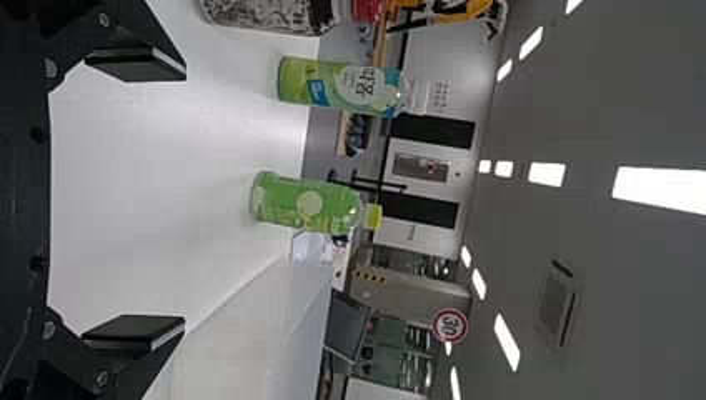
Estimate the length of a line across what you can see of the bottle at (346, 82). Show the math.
Real size ≈ 4.9 cm
Endpoints: (343, 109), (348, 66)
Size in pixels = √((348 − 343)² + (109 − 66)²) = 43 px
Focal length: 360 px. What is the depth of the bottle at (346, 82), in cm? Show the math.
Depth = focal length × real size / size in pixels = 360 × 4.9 / 43 = 41.0 cm
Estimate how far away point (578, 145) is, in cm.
403.0
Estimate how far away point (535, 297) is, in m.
4.352
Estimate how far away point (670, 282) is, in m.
2.325
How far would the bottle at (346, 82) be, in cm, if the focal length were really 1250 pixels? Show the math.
Depth = focal length × real size / size in pixels = 1250 × 4.9 / 43 = 142.4 cm
